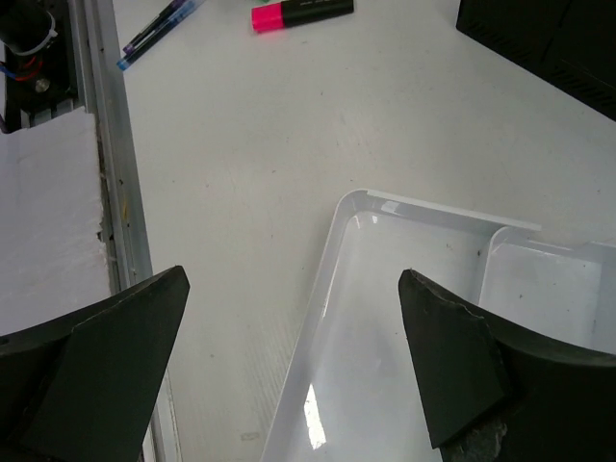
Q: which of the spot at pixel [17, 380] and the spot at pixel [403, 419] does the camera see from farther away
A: the spot at pixel [403, 419]
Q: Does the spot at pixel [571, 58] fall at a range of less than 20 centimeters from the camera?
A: no
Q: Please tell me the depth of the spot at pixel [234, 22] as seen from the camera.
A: approximately 41.0 centimeters
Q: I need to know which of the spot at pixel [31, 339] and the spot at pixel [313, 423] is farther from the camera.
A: the spot at pixel [313, 423]
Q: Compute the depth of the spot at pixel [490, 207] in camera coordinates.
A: approximately 29.2 centimeters
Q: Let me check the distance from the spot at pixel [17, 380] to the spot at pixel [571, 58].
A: approximately 36.3 centimeters
